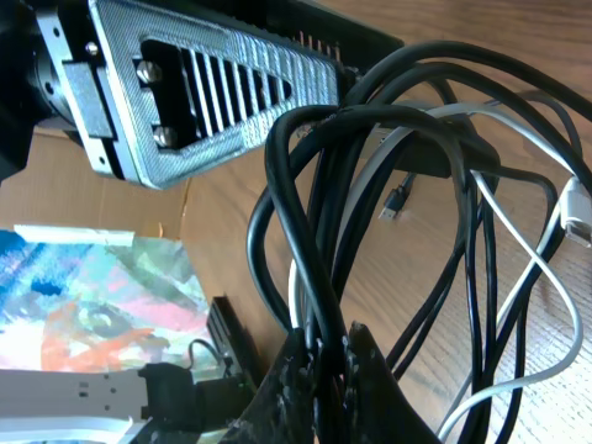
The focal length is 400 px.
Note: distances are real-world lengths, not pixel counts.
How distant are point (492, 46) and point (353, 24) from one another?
182mm

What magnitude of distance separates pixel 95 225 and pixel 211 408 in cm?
63.1

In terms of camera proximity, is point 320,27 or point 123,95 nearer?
point 123,95

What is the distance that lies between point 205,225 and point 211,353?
30.7cm

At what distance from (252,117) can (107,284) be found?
3.394ft

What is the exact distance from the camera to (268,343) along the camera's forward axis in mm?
556

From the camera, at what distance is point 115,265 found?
1.027 m

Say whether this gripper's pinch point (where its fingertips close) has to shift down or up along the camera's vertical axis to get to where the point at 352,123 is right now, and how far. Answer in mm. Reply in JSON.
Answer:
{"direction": "up", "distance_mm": 59}

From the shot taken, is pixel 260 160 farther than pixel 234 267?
No

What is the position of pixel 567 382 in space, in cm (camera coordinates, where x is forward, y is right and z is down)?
(22.2, 15.9, 9.4)

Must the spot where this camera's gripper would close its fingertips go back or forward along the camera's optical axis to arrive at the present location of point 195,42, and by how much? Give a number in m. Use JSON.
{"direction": "forward", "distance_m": 0.027}

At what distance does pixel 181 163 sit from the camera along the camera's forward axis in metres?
0.142

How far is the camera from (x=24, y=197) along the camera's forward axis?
883 millimetres

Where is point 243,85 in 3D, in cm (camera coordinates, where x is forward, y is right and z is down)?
(12.4, -1.6, -4.2)

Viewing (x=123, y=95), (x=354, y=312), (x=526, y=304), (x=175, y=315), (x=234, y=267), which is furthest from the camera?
(x=175, y=315)

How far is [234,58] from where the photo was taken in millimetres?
120

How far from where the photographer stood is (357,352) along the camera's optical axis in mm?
78

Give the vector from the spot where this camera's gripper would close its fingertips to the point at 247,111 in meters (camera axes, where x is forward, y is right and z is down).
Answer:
(0.033, -0.021, -0.069)

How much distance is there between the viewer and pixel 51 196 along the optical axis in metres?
0.902

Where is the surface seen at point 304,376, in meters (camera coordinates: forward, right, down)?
(0.075, 0.002, 0.029)

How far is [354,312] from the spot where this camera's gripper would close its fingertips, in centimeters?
31.5

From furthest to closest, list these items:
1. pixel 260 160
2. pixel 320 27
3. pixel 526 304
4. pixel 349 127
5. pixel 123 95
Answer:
pixel 260 160 > pixel 526 304 > pixel 320 27 > pixel 123 95 > pixel 349 127

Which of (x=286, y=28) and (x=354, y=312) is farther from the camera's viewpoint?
(x=354, y=312)

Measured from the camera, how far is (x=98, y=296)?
1.036m

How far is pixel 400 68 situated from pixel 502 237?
0.192 metres

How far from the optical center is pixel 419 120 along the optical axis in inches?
4.35

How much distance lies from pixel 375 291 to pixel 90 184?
30.68 inches
